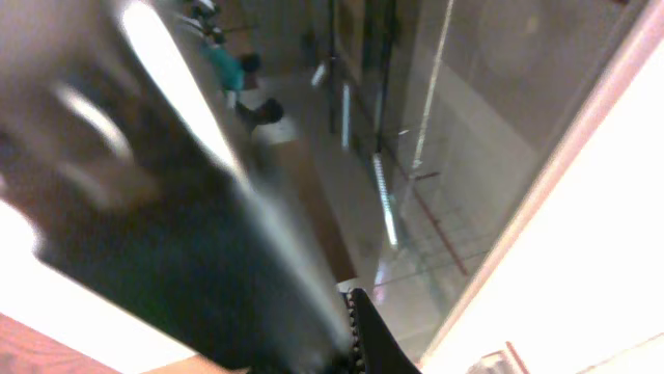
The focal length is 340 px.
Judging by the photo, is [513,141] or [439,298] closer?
[513,141]

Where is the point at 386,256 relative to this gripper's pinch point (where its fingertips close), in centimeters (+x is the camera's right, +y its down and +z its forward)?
(58.9, 74.2, 373.2)

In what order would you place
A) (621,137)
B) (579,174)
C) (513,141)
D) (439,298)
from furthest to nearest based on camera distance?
1. (439,298)
2. (513,141)
3. (579,174)
4. (621,137)

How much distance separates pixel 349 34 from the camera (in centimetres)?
313.3

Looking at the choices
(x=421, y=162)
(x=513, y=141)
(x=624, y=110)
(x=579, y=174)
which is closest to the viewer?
(x=624, y=110)

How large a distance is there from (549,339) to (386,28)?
8.225 feet

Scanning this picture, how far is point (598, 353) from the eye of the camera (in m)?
1.889

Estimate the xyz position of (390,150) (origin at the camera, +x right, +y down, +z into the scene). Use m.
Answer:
(0.567, -0.379, 3.420)

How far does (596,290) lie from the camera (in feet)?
5.607

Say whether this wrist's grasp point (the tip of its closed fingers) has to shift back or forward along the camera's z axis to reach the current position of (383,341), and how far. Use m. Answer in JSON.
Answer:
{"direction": "back", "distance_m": 0.030}

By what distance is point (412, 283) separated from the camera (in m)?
3.636

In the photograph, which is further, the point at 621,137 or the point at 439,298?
the point at 439,298

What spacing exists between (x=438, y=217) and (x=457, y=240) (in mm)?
266

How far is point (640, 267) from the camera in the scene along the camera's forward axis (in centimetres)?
147.5

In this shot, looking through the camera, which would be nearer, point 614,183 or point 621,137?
point 621,137

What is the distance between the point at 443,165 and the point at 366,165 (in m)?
1.147

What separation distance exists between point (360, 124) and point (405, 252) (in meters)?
1.518

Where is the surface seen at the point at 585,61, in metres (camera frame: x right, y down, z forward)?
(1.137, -0.569, 1.509)

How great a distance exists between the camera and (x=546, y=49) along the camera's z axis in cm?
164.8

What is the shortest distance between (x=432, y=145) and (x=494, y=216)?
0.749 meters

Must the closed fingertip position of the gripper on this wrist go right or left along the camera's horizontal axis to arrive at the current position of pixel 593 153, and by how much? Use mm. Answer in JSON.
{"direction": "right", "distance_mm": 634}

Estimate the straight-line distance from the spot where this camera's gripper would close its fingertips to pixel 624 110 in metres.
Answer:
0.891

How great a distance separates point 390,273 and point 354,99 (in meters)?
1.932

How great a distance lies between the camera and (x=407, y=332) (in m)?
3.326

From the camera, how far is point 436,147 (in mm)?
2801

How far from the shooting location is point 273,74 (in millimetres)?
3633

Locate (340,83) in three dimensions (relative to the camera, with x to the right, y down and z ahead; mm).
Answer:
(67, -1108, 3597)
